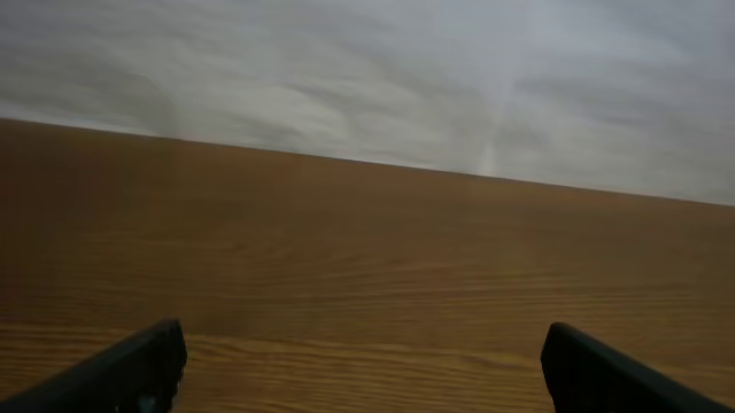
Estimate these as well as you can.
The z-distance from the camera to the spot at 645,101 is 61 cm.
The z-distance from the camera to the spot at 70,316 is 29 cm.
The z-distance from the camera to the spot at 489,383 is 29 cm.
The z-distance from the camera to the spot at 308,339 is 31 cm.
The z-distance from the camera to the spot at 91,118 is 59 cm.
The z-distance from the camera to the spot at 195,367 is 27 cm.
